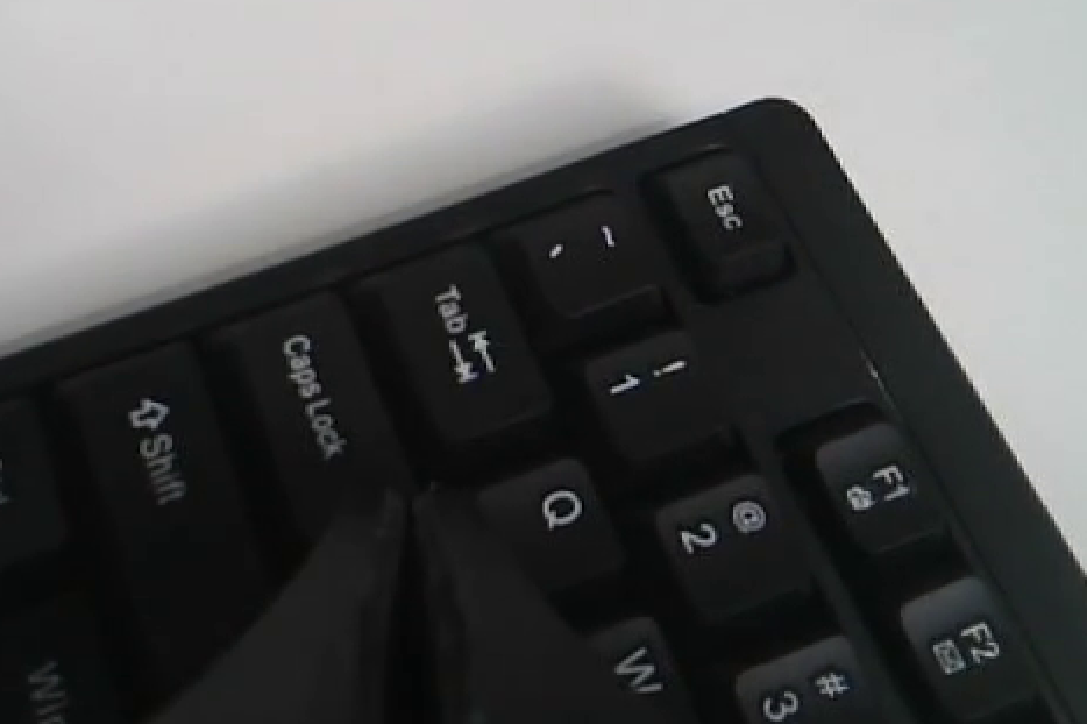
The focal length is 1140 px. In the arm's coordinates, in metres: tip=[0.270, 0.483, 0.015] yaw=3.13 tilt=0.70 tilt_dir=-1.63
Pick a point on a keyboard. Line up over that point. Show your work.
Keyboard: at (664, 345)
Spot straight below the gripper: (391, 646)
Gap right in the image ≈ 0.032 m
Gap up in the image ≈ 0.034 m
Image right, in the arm's axes = (cos(yaw), sin(yaw)) = (cos(3.13), sin(3.13)) = (-1.000, 0.012)
Image up, in the arm's axes = (-sin(yaw), cos(yaw)) = (-0.012, -1.000)
Move = gap right × image right + gap up × image up = 0.032 × (-1.000, 0.012) + 0.034 × (-0.012, -1.000) = (-0.032, -0.034) m
Target = tip + move = (0.270, 0.483) + (-0.032, -0.034) = (0.238, 0.449) m
Length of the move = √((-0.032)² + (-0.034)²) = 0.047 m
Lined up before moving (within 0.02 m)? 0.047 ≥ 0.02, so no
